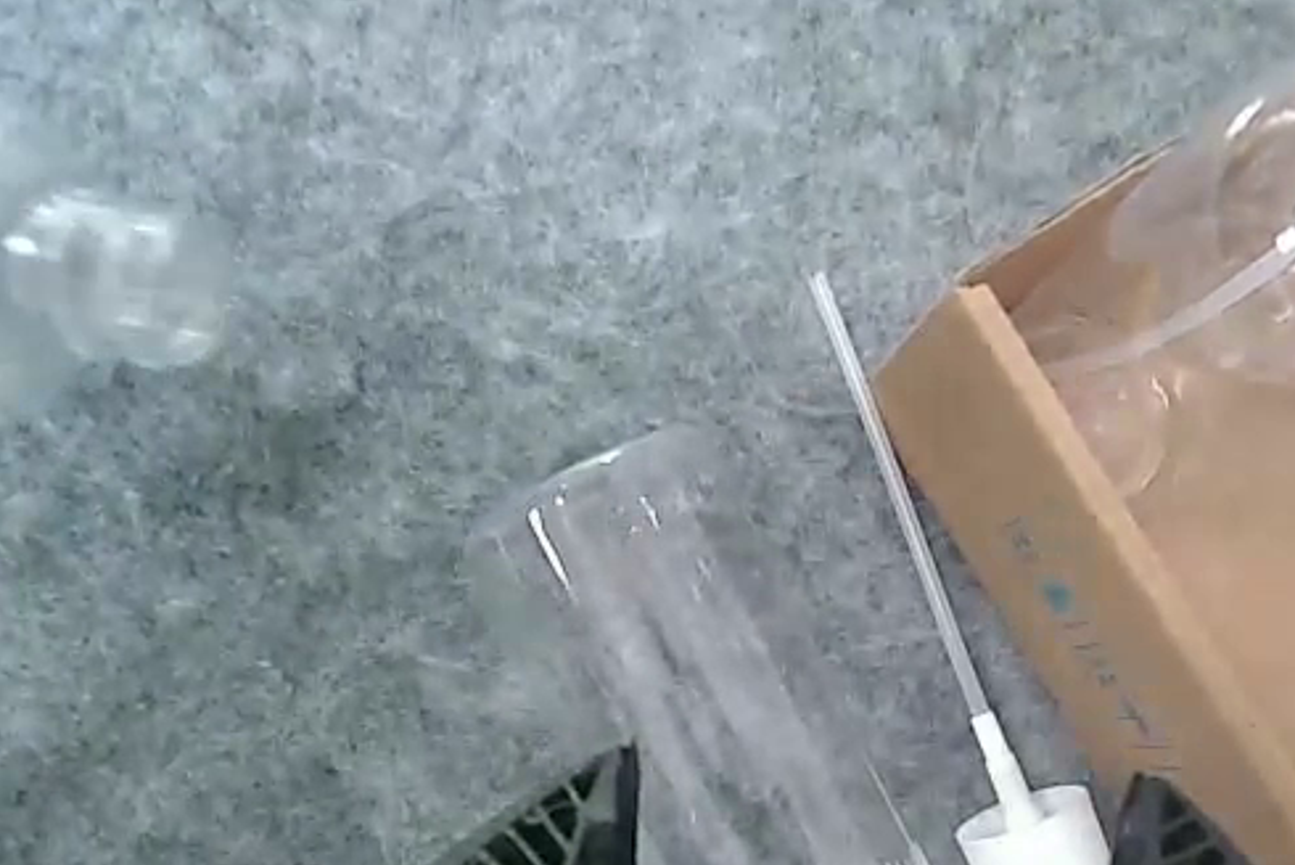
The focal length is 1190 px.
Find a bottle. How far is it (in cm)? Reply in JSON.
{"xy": [627, 562], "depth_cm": 22.6}
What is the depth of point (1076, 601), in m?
0.201
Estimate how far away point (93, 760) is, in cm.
21.2
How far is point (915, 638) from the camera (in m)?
0.241
